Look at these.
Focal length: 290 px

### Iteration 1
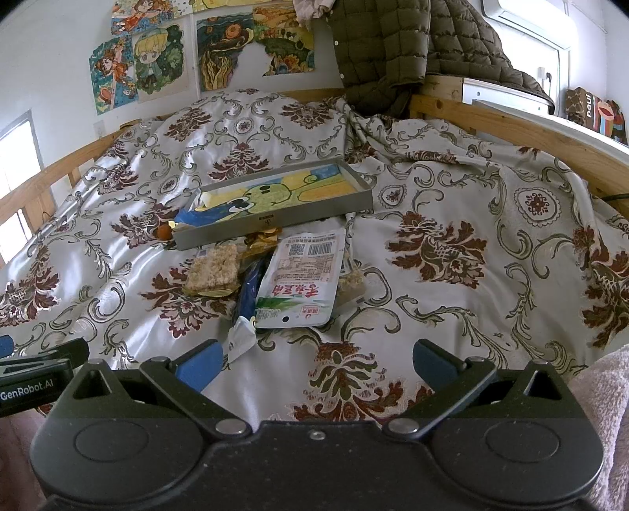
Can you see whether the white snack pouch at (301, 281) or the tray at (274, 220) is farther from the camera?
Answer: tray
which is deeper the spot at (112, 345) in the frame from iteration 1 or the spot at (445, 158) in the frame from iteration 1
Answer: spot at (445, 158) in the frame from iteration 1
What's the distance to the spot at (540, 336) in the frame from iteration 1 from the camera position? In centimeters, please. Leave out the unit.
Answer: 26.6

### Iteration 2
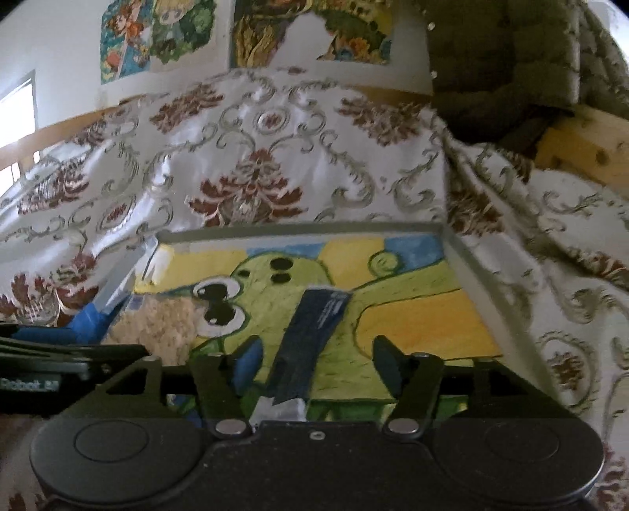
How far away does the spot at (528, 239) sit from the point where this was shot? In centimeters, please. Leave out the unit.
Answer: 31.9
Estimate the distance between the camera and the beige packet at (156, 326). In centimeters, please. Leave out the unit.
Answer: 20.7
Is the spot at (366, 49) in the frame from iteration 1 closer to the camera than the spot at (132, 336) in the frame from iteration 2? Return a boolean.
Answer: False
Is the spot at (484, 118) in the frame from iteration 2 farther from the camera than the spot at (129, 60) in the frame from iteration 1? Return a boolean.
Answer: False

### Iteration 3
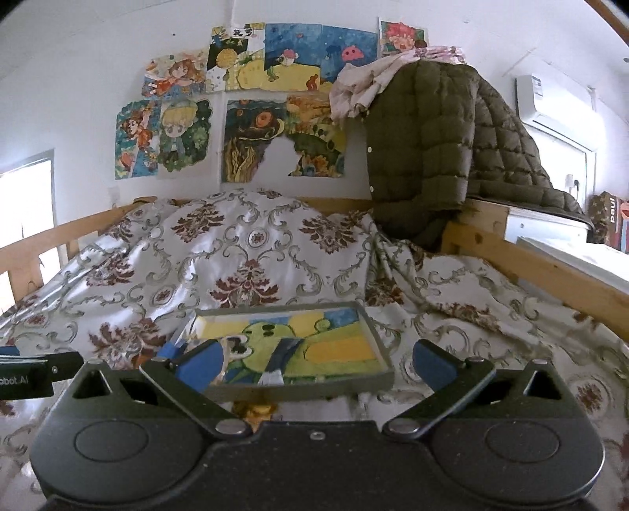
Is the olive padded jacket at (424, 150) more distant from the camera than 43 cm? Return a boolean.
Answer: True
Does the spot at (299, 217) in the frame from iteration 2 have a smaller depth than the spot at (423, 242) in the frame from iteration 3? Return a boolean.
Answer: True
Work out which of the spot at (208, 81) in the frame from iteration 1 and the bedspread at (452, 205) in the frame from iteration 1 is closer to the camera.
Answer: bedspread at (452, 205) in the frame from iteration 1
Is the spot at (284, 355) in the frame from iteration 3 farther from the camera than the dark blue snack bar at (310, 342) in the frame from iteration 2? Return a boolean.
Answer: True
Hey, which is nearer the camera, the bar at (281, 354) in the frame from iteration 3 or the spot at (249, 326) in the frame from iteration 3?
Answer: bar at (281, 354) in the frame from iteration 3
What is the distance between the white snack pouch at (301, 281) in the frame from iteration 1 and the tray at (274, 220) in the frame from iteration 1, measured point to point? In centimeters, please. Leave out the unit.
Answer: 17.2
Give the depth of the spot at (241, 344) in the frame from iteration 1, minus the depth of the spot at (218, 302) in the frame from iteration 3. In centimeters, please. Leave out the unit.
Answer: -36.6
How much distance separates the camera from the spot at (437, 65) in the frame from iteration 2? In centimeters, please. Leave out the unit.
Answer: 55.6
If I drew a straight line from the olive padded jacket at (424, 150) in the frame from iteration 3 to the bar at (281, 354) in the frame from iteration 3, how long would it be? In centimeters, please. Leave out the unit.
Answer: 68.0
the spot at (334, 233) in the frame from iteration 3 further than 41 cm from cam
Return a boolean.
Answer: True
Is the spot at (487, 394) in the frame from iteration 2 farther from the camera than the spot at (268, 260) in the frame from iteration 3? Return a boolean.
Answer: False
